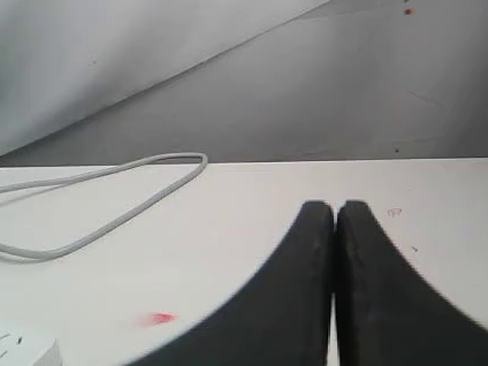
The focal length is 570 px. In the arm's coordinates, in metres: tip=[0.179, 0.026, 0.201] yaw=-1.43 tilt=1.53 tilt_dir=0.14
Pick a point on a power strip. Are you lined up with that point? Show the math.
Power strip: pixel (0, 357)
Where the gripper would land, going straight down: below the image
Error right in the image ≈ -0.220 m
Error up in the image ≈ 0.188 m
Image right, in the arm's axes = (cos(yaw), sin(yaw)) = (cos(-1.43), sin(-1.43)) = (0.140, -0.990)
Image up, in the arm's axes = (-sin(yaw), cos(yaw)) = (0.990, 0.140)
Move = error right × image right + error up × image up = -0.220 × (0.140, -0.990) + 0.188 × (0.990, 0.140) = (0.155, 0.244) m
New position = tip + move = (0.179, 0.026) + (0.155, 0.244) = (0.334, 0.270) m
Distance to move = √(0.155² + 0.244²) = 0.289 m
Lined up (within 0.02 m)? 0.289 ≥ 0.02, so no
